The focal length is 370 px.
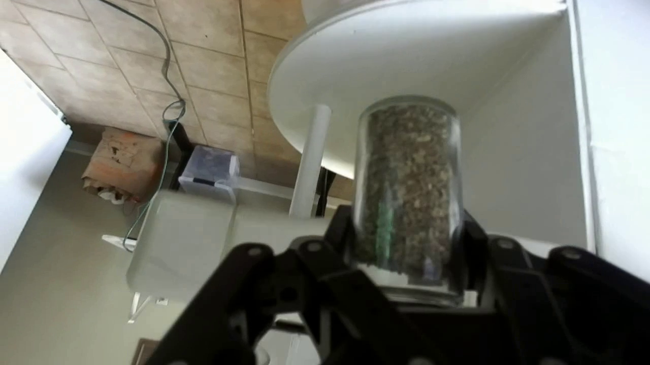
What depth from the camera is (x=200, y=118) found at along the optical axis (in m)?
2.153

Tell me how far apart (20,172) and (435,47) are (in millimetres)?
2584

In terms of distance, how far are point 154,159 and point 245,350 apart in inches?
108.60

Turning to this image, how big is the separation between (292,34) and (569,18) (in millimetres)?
1149

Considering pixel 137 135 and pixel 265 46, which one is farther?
pixel 137 135

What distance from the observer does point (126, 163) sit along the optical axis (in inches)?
95.94

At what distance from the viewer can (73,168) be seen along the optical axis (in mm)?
2813

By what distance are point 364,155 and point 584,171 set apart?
9.86 inches

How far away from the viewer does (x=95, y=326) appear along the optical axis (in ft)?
8.162

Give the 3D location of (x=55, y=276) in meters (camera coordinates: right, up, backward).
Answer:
(-1.880, -0.638, -2.566)

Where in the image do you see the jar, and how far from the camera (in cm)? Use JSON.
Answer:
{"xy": [409, 182], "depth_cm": 13.7}

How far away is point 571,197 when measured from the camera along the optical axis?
0.315 metres

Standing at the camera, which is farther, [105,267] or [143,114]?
[105,267]

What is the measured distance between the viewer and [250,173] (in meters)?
2.895

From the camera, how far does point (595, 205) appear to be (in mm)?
295

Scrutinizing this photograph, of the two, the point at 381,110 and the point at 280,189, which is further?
the point at 280,189

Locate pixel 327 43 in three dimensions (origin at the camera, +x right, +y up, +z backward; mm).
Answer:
(-1, 172, -457)

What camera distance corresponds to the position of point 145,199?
2597 millimetres
